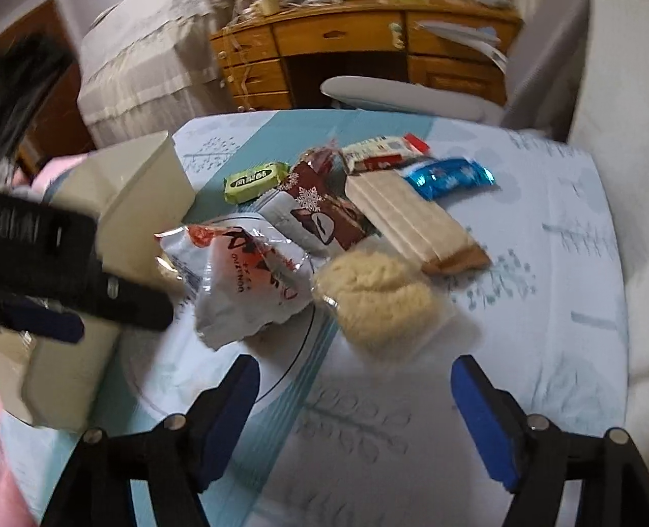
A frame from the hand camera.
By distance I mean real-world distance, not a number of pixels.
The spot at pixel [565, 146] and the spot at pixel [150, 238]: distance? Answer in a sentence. distance from the spot at pixel [565, 146] to the spot at pixel [150, 238] is roughly 473 millimetres
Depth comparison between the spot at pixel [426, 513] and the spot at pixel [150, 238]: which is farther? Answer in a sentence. Comparing the spot at pixel [150, 238] and the spot at pixel [426, 513], the more distant object is the spot at pixel [150, 238].
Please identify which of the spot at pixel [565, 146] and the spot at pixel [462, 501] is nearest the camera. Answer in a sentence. In the depth comparison of the spot at pixel [565, 146] and the spot at pixel [462, 501], the closer one is the spot at pixel [462, 501].
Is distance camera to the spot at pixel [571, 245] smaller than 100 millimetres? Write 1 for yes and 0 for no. 0
